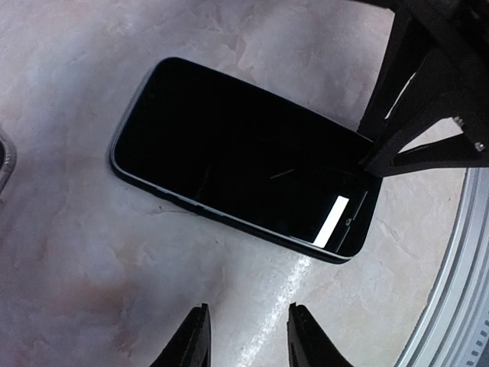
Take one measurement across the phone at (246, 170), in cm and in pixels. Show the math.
Real size ≈ 7.6 cm
Opposite edges: (226, 222), (276, 96)
Apparent size = √((276 - 226)² + (222 - 96)²) = 136 px
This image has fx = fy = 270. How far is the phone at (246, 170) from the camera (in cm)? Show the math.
Distance = focal length × real size / apparent size = 270 × 7.6 / 136 = 15.1 cm
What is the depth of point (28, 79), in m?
0.14
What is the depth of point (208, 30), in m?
0.17
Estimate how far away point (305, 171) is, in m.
0.15
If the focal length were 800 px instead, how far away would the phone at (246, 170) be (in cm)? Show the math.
Distance = focal length × real size / apparent size = 800 × 7.6 / 136 = 44.7 cm
